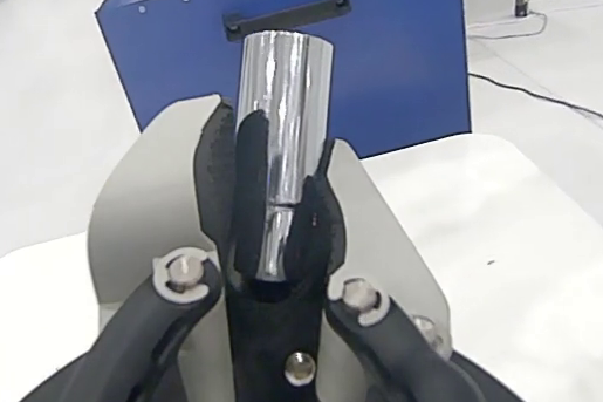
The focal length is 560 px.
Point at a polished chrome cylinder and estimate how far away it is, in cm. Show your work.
Position in the image: (287, 67)
Opposite edges: (268, 281), (288, 32)
Apparent span = sqrt((288 - 268)^2 + (281 - 32)^2) = 250 px
Real span: about 5.3 cm
Distance = focal length * real span / apparent span = 560 * 5.3 / 250 = 11.9 cm
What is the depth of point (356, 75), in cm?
65.1
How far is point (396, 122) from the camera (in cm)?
68.1
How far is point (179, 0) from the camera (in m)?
0.607
